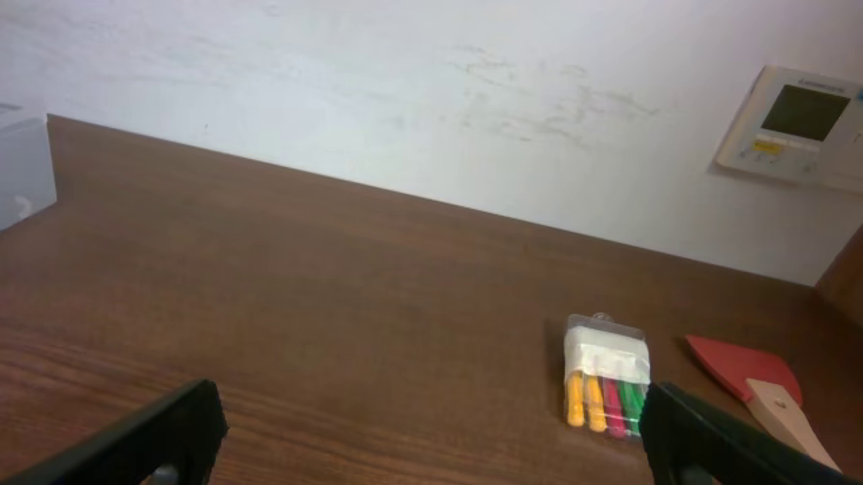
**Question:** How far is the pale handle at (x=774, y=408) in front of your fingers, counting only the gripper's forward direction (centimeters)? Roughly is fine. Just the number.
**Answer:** 20

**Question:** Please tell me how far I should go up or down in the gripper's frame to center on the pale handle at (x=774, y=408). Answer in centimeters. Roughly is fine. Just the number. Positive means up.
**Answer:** -21

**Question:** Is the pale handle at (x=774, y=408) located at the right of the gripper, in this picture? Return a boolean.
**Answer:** True

